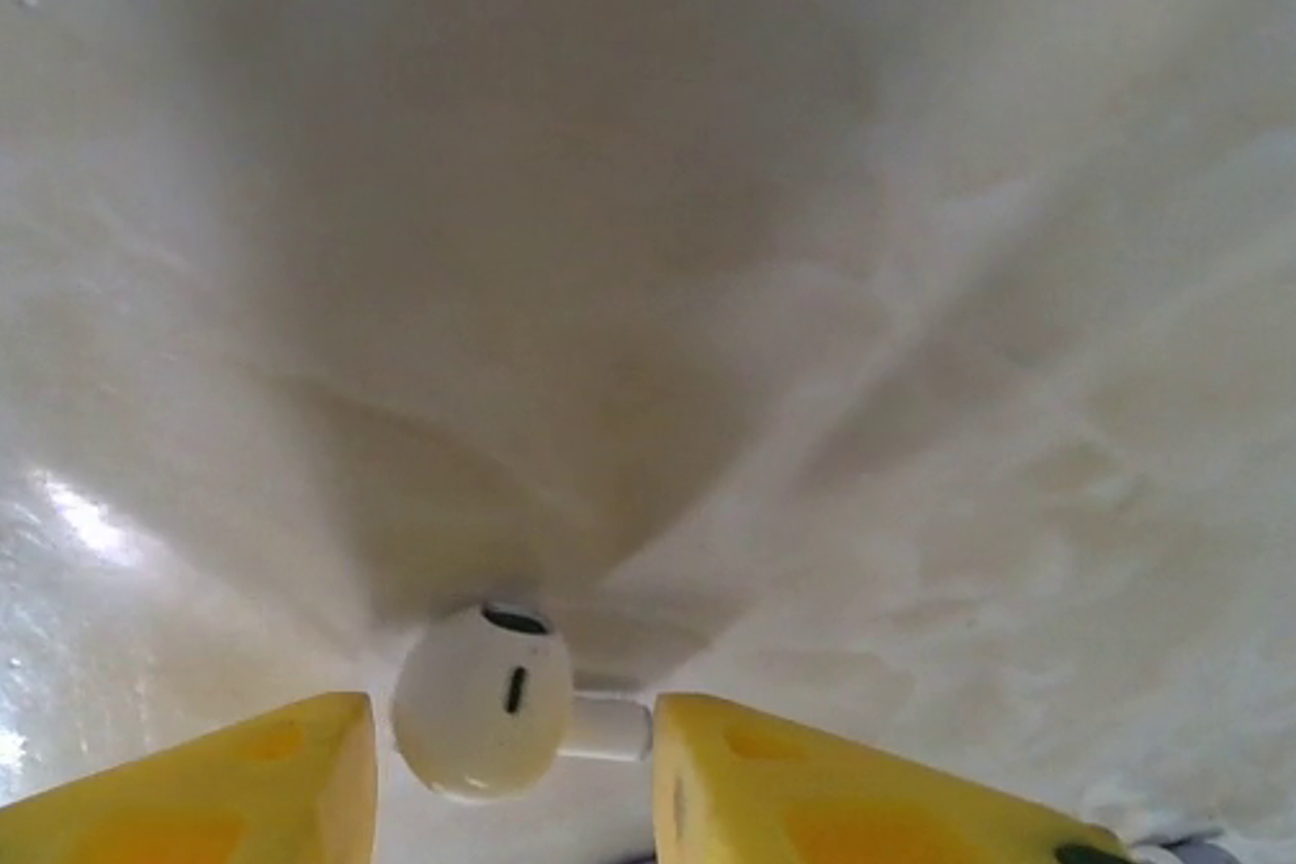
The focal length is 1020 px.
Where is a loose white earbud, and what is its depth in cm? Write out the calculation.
Position in the image: (482, 698)
Edge pixels: (489, 603), (537, 779)
Apparent size = sqrt((537 - 489)^2 + (779 - 603)^2) = 182 px
True size: about 1.5 cm
Distance = focal length * true size / apparent size = 1020 * 1.5 / 182 = 8.4 cm
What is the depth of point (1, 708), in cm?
8.6
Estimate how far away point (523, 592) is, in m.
0.09
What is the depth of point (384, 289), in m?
0.06
